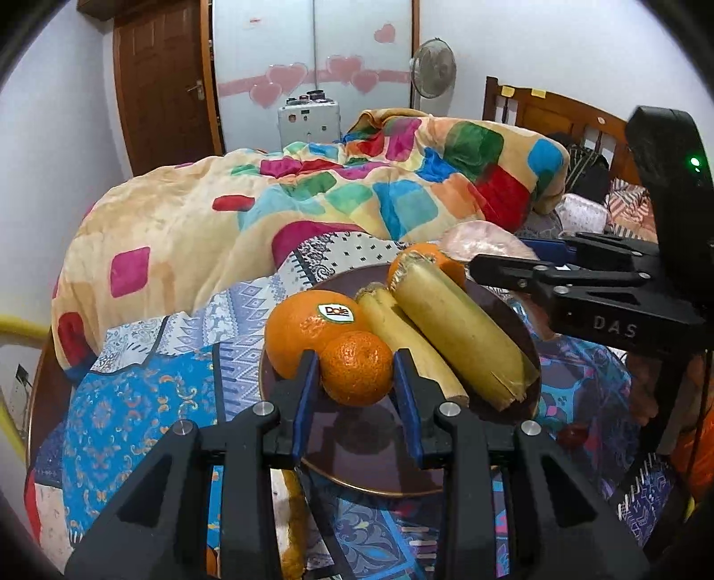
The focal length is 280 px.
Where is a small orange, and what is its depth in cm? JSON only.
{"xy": [355, 363], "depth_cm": 11.2}
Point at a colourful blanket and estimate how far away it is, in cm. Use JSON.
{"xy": [172, 236], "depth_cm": 37.7}
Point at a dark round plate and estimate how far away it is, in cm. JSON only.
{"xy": [358, 448], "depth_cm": 13.8}
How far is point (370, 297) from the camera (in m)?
0.191
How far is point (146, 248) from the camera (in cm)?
35.8
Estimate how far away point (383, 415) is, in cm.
15.6
